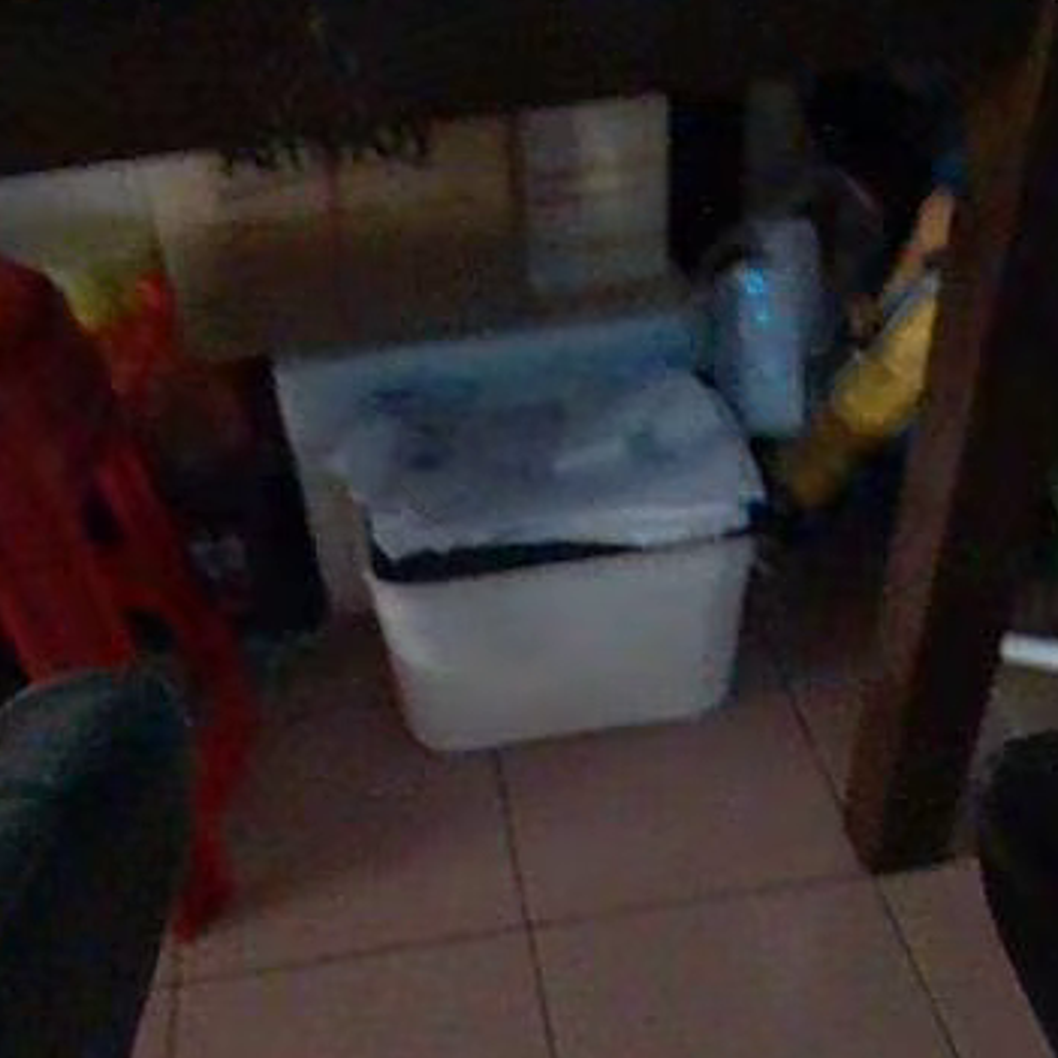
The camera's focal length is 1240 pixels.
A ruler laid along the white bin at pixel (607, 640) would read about 12 inches.
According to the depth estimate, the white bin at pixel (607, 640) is 41 inches from the camera.
